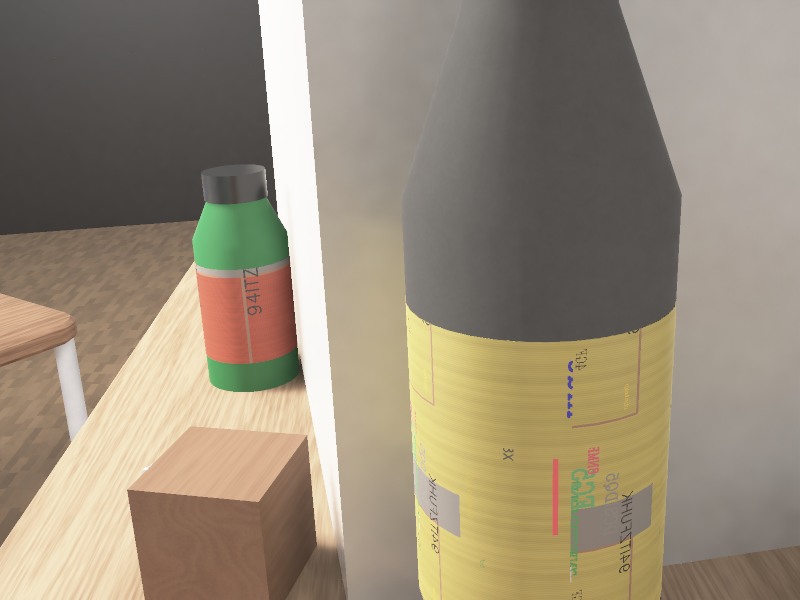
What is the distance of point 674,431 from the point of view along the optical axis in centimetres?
28.2

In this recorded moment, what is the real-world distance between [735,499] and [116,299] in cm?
274.0

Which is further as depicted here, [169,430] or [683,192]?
[169,430]

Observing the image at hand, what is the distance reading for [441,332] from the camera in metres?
0.189

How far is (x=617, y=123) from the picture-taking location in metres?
0.175

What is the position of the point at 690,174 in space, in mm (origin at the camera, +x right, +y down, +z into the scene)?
(82, -35, 257)

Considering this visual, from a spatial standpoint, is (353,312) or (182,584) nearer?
(353,312)

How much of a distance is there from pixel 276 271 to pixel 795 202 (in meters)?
0.242

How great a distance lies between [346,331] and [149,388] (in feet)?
0.759

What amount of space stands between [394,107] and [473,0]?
0.060 meters

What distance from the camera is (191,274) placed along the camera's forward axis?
2.098ft

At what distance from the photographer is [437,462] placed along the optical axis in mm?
201

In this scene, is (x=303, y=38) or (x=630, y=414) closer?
(x=630, y=414)

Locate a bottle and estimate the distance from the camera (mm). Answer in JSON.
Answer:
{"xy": [244, 283], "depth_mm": 427}

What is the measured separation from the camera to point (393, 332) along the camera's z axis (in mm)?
256

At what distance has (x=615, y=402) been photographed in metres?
0.185

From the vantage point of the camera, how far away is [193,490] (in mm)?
274

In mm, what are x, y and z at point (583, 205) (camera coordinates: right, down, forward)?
(34, -18, 172)
